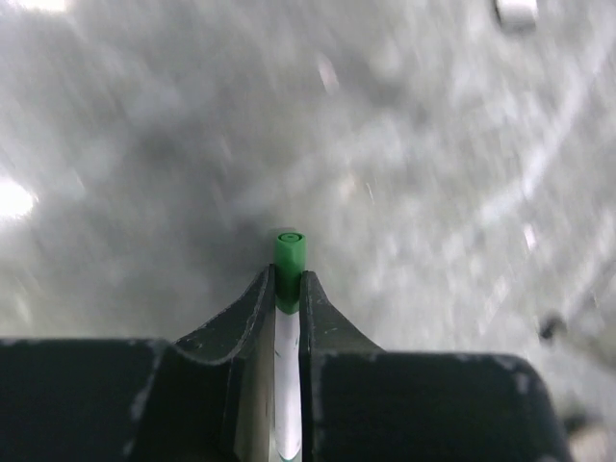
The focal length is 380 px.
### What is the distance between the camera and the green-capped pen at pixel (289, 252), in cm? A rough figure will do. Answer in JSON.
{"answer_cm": 14}

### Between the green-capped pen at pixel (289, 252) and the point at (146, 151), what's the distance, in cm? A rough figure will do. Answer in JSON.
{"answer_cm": 6}

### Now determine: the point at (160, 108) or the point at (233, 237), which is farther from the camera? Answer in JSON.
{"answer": "point at (233, 237)"}

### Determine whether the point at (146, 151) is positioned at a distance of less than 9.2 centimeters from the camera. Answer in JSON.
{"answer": false}

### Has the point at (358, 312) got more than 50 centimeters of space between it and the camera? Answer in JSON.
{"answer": false}

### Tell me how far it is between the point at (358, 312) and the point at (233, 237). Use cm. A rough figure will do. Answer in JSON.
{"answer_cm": 8}

